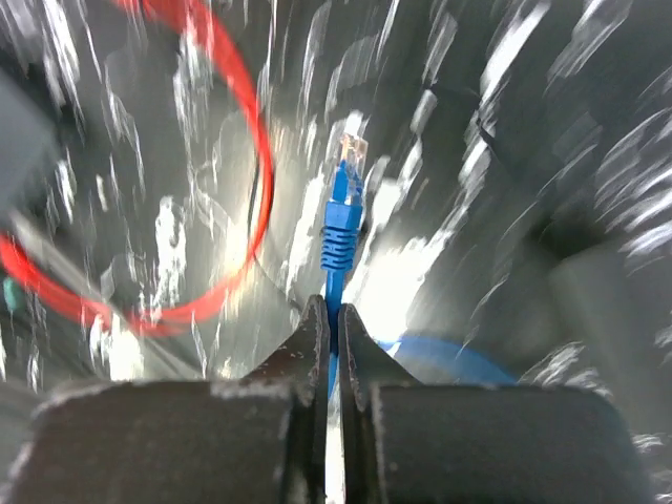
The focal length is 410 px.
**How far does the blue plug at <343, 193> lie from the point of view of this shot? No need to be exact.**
Somewhere near 13 centimeters.

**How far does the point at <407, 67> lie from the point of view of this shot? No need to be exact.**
Somewhere near 23 centimeters.

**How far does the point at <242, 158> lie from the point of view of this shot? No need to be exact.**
Somewhere near 27 centimeters.

